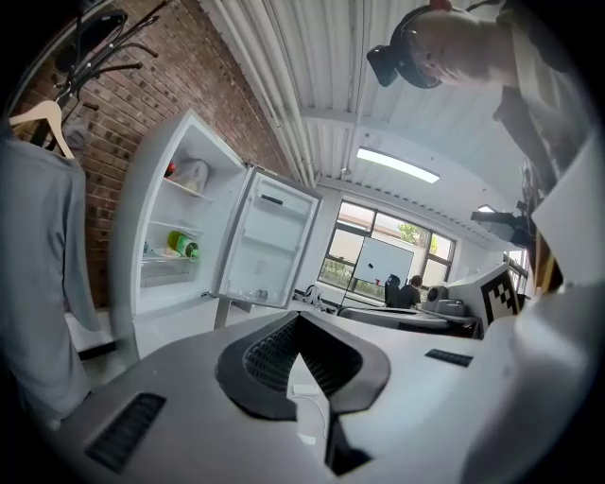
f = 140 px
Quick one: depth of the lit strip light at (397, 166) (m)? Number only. 1.59
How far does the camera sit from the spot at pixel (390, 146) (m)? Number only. 1.71
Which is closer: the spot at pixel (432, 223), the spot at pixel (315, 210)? spot at pixel (315, 210)
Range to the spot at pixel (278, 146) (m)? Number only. 2.08
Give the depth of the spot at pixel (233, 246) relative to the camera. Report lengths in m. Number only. 0.76
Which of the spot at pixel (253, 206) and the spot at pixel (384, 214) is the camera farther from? spot at pixel (384, 214)
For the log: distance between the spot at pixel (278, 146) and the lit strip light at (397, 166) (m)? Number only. 1.83
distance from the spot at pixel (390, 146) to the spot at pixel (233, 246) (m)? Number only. 2.48
